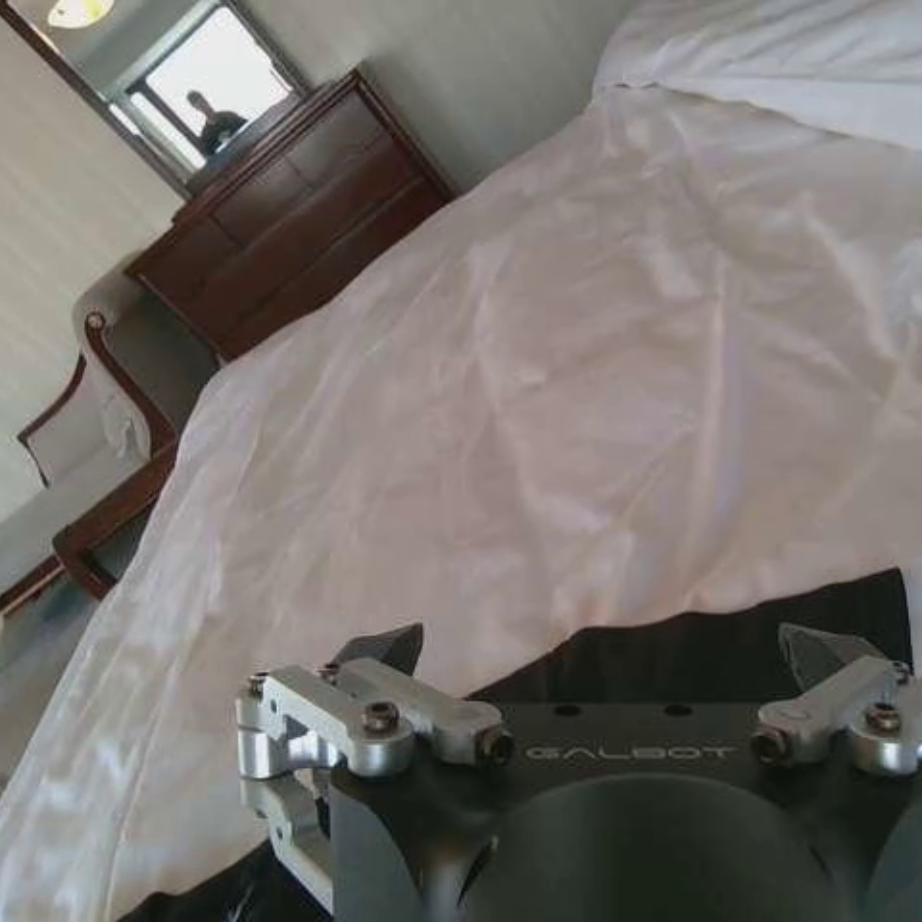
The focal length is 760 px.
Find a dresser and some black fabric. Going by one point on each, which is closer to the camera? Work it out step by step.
Dresser: at (335, 183), depth ≈ 274.5 cm
Black fabric: at (694, 657), depth ≈ 38.7 cm
Depths: 38.7 < 274.5
Answer: black fabric
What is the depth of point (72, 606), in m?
3.262
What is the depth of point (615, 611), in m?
0.464
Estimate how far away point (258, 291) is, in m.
2.879
